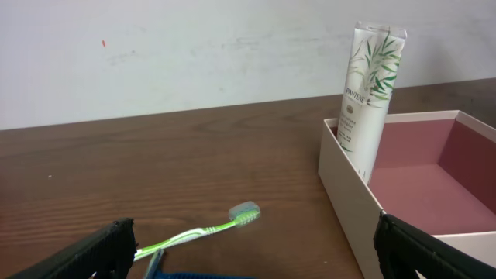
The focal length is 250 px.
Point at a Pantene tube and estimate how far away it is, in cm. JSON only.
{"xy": [380, 39], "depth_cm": 24.2}
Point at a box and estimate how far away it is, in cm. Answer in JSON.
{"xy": [431, 186], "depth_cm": 35.0}
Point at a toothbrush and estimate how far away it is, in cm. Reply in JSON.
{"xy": [245, 212], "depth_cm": 31.7}
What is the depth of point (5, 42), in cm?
48.8
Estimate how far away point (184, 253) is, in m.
0.281
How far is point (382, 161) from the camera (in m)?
0.385
